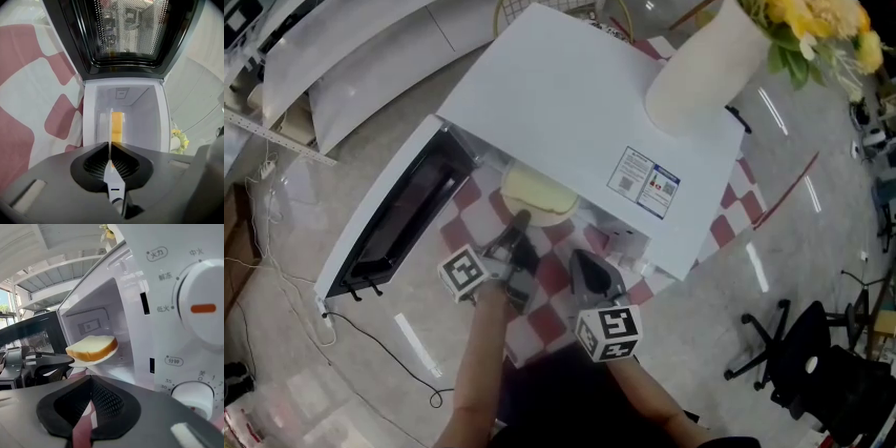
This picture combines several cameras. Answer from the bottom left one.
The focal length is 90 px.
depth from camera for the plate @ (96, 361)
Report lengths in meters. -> 0.165 m
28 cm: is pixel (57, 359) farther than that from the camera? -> no
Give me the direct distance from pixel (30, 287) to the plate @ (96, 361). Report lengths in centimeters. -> 181.7 cm
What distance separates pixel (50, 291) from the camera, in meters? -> 1.295 m
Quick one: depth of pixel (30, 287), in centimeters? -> 93.9 cm
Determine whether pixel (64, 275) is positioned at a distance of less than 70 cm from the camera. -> no
